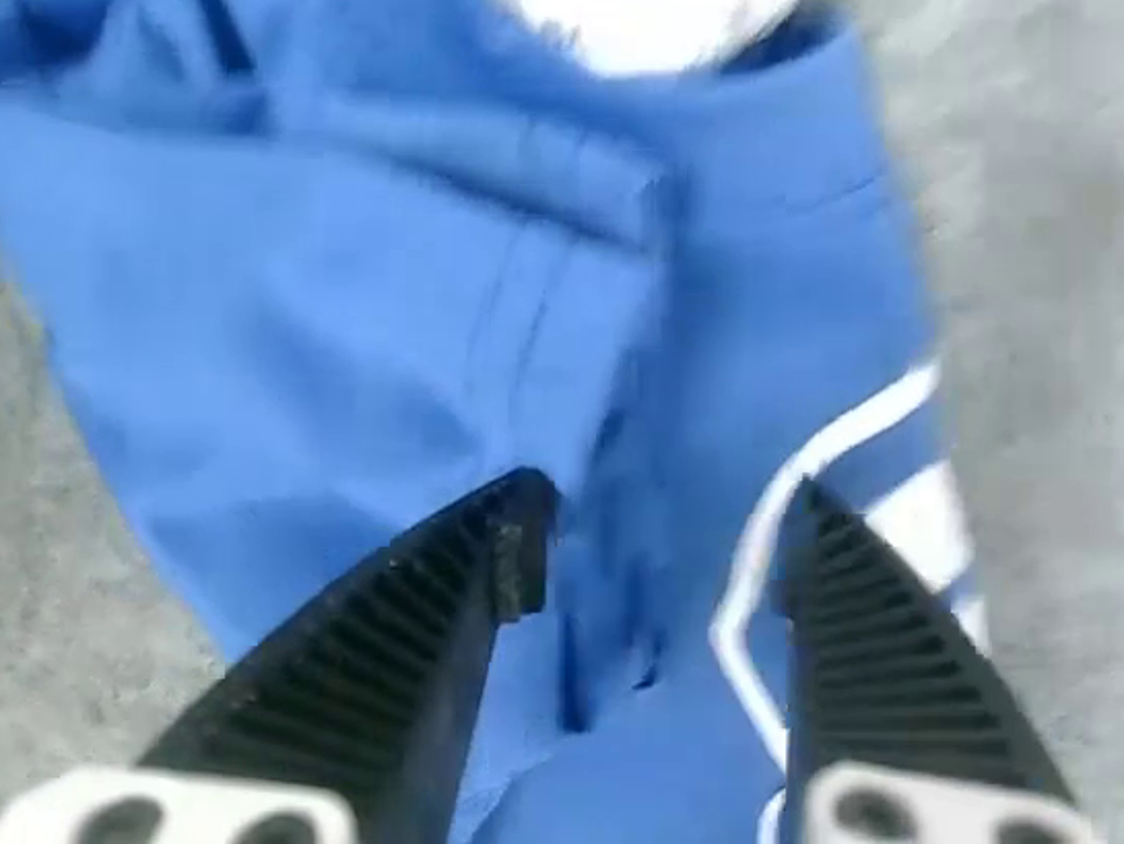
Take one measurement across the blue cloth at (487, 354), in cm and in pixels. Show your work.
Real size ≈ 13.2 cm
Endpoints: (95, 458), (919, 241)
Apparent size = √((919 - 95)² + (458 - 241)²) = 852 px
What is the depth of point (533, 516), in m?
0.124
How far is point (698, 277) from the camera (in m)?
0.146
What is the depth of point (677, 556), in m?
0.163
